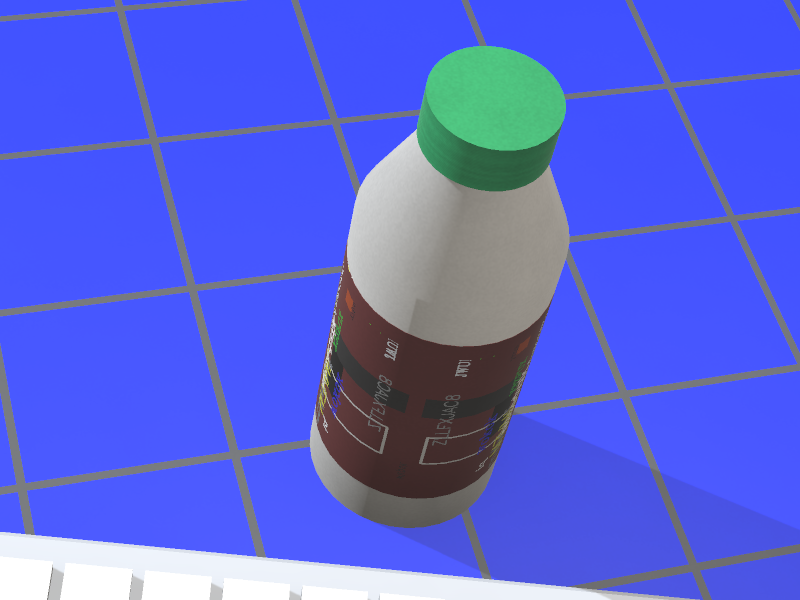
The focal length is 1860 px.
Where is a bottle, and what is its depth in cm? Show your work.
Position in the image: (443, 293)
Edge pixels: (345, 253), (544, 319)
Size in the image = sqrt((544 - 345)**2 + (319 - 253)**2) = 210 px
True size ~ 4.8 cm
Distance from the camera = focal length * true size / size in the image = 1860 * 4.8 / 210 = 42.5 cm
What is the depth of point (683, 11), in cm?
62.0
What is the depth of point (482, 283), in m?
0.407
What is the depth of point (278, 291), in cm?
52.5
